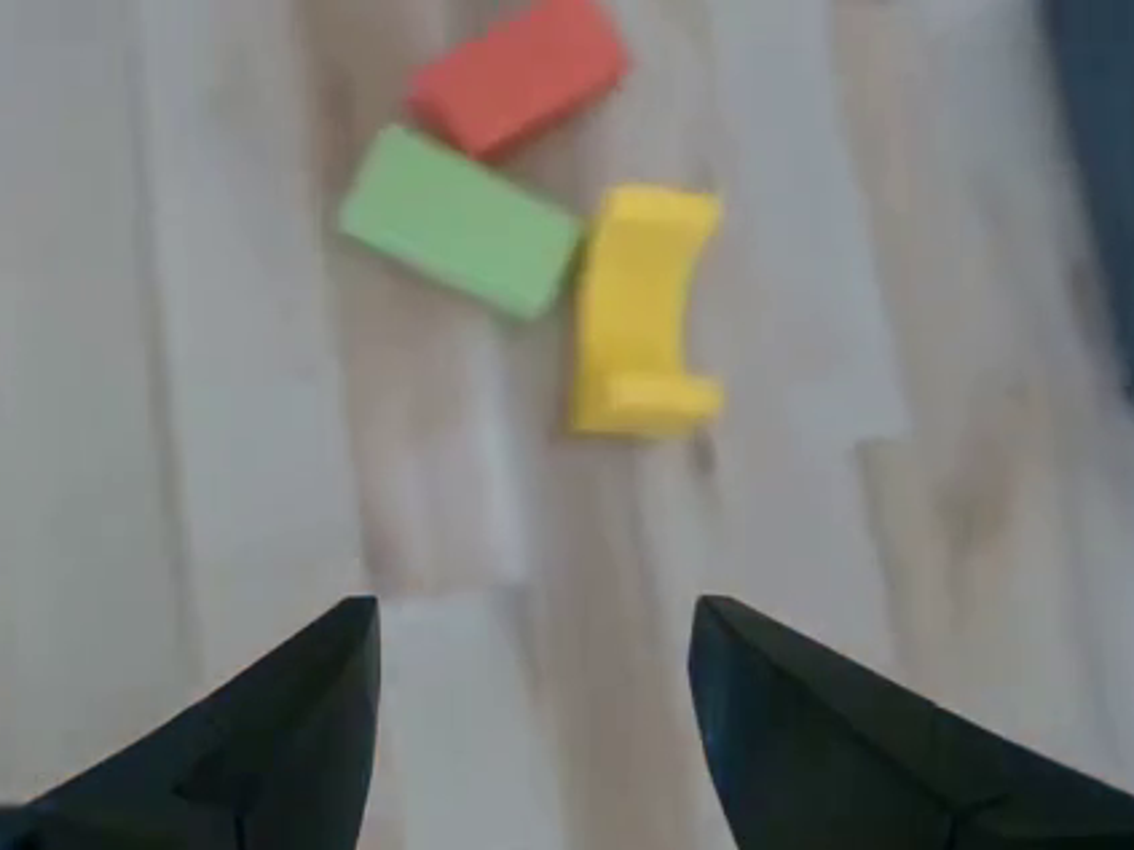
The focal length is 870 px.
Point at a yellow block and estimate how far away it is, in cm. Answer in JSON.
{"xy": [642, 307], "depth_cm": 23.7}
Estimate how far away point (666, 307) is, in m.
0.239
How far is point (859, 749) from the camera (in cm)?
6.8
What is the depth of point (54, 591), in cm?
20.8
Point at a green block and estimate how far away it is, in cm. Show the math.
Pixel: (459, 221)
Edge pixels: (360, 171), (563, 279)
Size in pixels = √((563 - 360)² + (279 - 171)²) = 230 px
Physical size ≈ 6.1 cm
Distance = focal length × physical size / size in pixels = 870 × 6.1 / 230 = 23.1 cm
